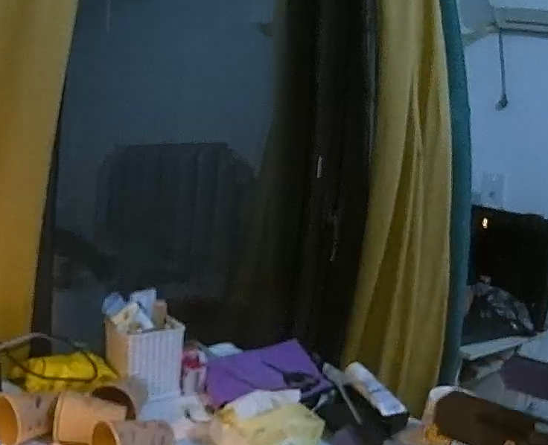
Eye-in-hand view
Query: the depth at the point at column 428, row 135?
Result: roughly 1.255 meters
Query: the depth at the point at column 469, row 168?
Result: roughly 1.255 meters
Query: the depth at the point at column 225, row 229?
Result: roughly 1.175 meters
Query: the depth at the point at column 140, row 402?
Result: roughly 0.552 meters
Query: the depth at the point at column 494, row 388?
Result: roughly 1.286 meters
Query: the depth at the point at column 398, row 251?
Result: roughly 1.219 meters
